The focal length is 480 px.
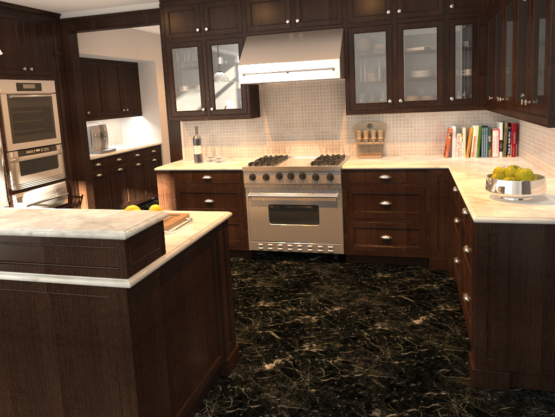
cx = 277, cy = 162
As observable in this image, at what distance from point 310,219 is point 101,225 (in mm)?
2744

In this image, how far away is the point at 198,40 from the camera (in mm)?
4739

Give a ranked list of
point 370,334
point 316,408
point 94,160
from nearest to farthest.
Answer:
point 316,408 → point 370,334 → point 94,160

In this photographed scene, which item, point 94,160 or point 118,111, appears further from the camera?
point 118,111

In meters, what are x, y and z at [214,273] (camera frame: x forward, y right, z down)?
(2.58, -0.34, 0.59)

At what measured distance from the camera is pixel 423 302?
3506 mm

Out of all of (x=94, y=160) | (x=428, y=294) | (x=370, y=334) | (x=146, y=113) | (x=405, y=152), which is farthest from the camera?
(x=146, y=113)

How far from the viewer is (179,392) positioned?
7.20 feet

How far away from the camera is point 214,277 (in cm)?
259

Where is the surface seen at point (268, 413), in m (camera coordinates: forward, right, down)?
(2.37, -0.04, 1.24)

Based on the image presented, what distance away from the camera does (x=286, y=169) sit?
14.1 feet

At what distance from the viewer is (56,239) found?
1.83m

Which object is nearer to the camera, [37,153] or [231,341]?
[231,341]

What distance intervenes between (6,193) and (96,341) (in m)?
3.42

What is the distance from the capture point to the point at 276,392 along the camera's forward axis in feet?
8.32

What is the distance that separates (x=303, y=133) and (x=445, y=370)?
2752 millimetres

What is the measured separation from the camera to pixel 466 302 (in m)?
2.99

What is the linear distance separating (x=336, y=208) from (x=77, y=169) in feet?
10.6

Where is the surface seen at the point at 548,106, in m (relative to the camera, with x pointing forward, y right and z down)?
(2.24, 1.27, -0.27)

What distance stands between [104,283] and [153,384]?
0.52 m

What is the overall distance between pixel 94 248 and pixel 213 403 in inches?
46.9

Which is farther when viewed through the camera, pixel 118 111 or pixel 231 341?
pixel 118 111

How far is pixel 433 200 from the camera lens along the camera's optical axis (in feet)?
13.3
